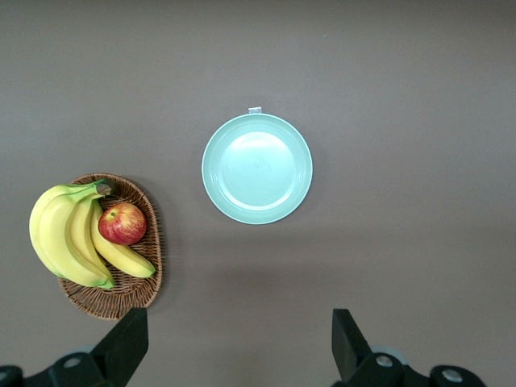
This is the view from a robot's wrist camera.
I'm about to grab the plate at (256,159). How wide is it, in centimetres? Roughly 19.7cm
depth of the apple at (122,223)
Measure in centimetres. Roughly 53.2cm
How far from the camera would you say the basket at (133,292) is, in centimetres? Roughly 60.2cm
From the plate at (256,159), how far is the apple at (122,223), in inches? Roughly 10.2in
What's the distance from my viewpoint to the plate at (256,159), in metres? Roughly 0.572m
